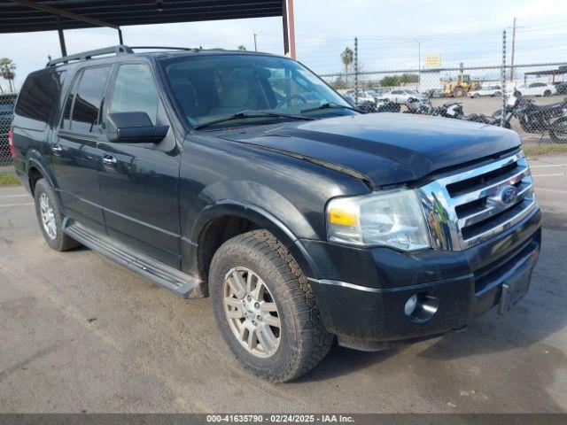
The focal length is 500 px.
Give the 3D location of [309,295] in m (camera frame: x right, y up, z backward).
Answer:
(0.14, -0.43, -2.60)

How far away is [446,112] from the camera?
13.6 meters

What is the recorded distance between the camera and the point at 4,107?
12023mm

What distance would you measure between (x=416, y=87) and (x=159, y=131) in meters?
50.2

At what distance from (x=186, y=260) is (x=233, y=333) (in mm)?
590

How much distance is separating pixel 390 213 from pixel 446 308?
559mm

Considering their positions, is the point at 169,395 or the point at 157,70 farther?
the point at 157,70

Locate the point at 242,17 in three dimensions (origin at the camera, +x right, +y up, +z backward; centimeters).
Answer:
(-129, 610, -1547)

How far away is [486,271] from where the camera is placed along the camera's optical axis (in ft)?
8.57

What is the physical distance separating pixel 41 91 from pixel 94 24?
1217 centimetres

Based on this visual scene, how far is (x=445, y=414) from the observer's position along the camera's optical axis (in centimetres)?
258

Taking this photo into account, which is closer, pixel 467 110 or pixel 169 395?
pixel 169 395

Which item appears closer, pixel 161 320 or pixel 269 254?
pixel 269 254

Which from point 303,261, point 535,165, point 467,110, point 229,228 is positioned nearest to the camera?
point 303,261

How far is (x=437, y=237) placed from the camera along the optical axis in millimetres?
2408

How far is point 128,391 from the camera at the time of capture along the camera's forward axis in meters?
2.89

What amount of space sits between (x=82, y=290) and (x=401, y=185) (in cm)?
320

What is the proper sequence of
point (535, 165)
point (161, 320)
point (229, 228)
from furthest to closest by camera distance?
1. point (535, 165)
2. point (161, 320)
3. point (229, 228)

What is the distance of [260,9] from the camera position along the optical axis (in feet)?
46.0

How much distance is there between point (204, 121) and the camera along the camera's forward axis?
3.36 metres

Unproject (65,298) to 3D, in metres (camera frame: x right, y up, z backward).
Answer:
(-1.87, -0.74, -4.24)

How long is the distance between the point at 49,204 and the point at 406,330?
4.35m

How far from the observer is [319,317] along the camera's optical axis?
2623 mm
